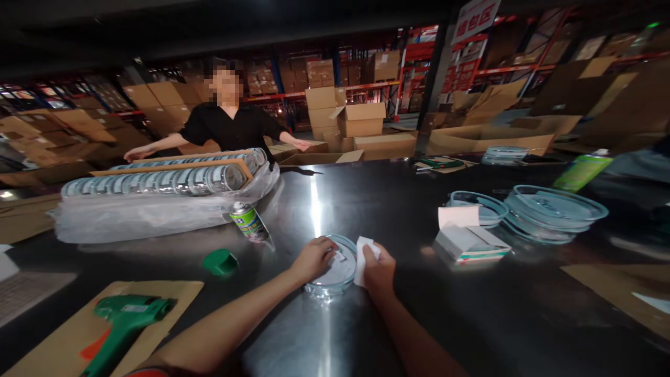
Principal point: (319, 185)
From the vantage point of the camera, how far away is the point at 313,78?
578.7 cm

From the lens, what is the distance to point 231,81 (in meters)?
1.136

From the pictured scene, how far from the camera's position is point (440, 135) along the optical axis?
1.540m

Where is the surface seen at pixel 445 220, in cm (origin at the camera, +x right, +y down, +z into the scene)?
(33.3, 12.2, 43.5)

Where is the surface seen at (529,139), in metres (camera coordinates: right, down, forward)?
(1.521, -0.437, 1.190)

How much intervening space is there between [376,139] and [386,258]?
1.927m

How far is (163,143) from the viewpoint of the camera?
0.976 meters

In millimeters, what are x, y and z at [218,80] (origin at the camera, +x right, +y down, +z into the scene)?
(-624, -864, 1024)

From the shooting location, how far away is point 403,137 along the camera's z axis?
192.6 cm

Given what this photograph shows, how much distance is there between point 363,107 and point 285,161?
1325 mm

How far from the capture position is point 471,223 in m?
0.437

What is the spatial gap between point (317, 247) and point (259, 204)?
489mm

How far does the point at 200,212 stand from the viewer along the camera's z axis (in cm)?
55.9

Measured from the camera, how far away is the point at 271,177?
85.9 cm

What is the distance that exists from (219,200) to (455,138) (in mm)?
1795

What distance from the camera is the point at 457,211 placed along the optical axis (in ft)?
1.411

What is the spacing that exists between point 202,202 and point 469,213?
0.817 meters
